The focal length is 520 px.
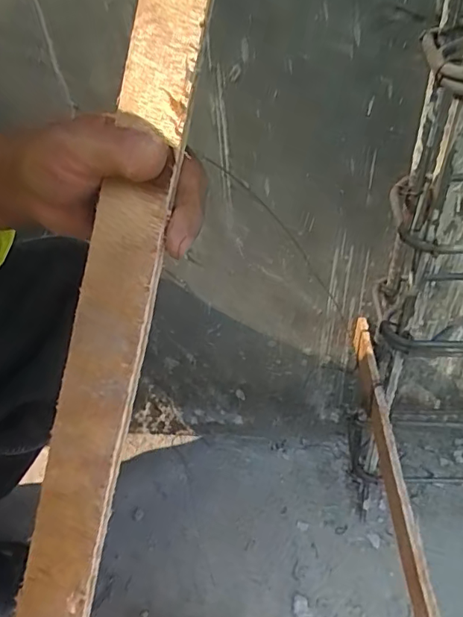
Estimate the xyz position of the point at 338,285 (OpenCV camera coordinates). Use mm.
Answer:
(111, -24, 544)

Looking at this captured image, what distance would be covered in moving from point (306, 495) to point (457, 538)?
0.18 metres

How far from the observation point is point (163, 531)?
648mm

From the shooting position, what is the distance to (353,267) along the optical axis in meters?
0.53

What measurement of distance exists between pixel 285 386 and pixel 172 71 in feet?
1.54

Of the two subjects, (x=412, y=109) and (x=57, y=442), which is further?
(x=412, y=109)

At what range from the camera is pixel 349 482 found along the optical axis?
0.67 m

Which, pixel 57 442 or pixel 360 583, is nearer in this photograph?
pixel 57 442

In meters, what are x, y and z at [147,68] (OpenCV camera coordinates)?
(-0.042, -0.121, 0.261)

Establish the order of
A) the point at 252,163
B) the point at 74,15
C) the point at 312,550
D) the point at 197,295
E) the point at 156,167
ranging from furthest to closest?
the point at 312,550, the point at 197,295, the point at 252,163, the point at 74,15, the point at 156,167

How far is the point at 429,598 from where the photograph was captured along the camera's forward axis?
352mm

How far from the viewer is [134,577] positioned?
1.991 feet

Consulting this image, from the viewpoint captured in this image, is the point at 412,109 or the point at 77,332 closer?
the point at 77,332

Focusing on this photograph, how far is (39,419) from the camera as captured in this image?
423 millimetres

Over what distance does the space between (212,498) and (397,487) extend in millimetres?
327

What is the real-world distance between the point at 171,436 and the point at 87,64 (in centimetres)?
50.4

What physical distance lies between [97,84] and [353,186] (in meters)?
0.23

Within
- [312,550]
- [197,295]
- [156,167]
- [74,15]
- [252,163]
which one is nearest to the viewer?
[156,167]

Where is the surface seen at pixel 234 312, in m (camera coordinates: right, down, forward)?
(0.003, 0.005, 0.574)

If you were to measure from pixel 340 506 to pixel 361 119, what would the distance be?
46.3 cm

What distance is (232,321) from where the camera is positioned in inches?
22.97

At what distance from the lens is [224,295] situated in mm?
558

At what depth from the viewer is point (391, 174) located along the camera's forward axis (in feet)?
1.44
